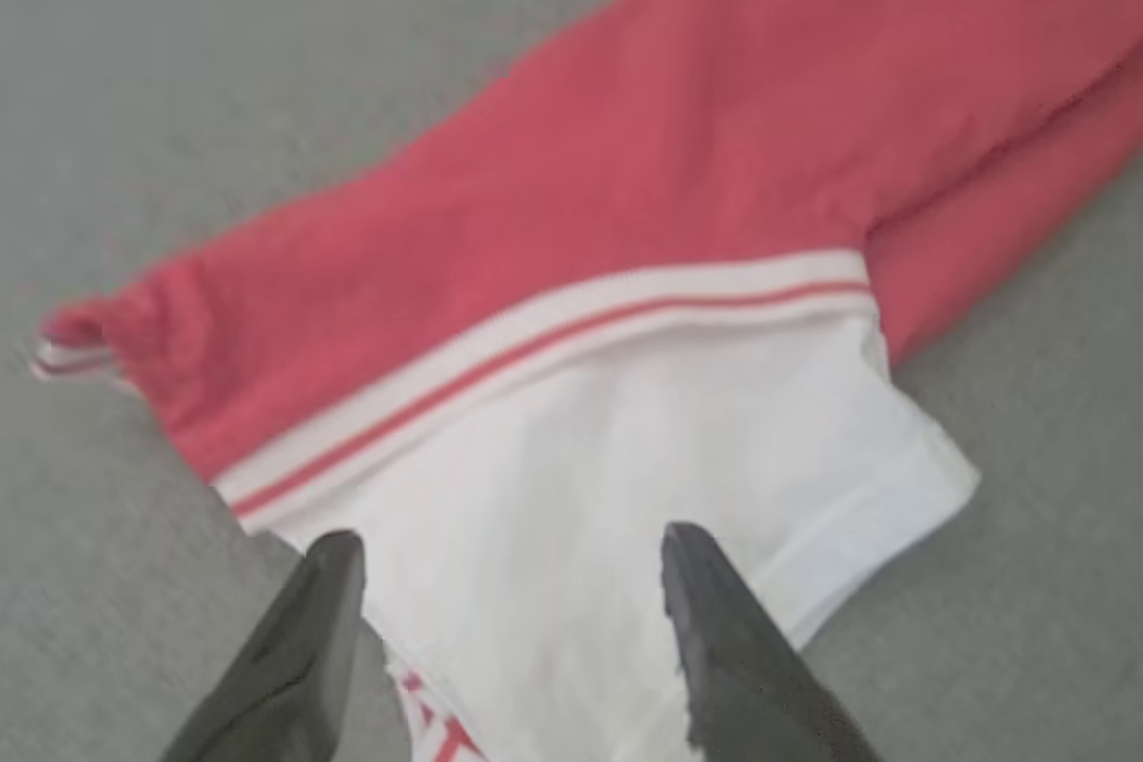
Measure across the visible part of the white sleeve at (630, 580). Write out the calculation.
Physical size ≈ 13.8 cm
Endpoints: (407, 718), (917, 406)
Size in pixels = √((917 − 407)² + (718 − 406)²) = 598 px
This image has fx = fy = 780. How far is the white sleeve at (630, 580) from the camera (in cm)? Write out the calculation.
Depth = focal length × physical size / size in pixels = 780 × 13.8 / 598 = 18.0 cm
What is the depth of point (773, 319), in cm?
18.2
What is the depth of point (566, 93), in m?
0.21
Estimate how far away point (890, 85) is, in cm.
20.7
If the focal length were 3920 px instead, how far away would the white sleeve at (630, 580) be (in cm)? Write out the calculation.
Depth = focal length × physical size / size in pixels = 3920 × 13.8 / 598 = 90.5 cm
